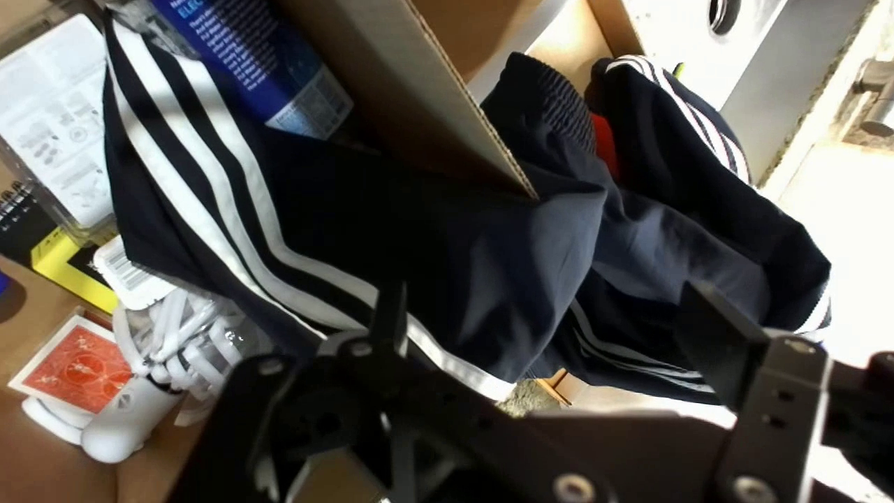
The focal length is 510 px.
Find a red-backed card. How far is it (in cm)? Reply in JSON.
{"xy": [78, 366], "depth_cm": 38.5}
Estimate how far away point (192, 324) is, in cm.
34.0
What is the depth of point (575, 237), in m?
0.251
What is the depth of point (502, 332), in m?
0.249
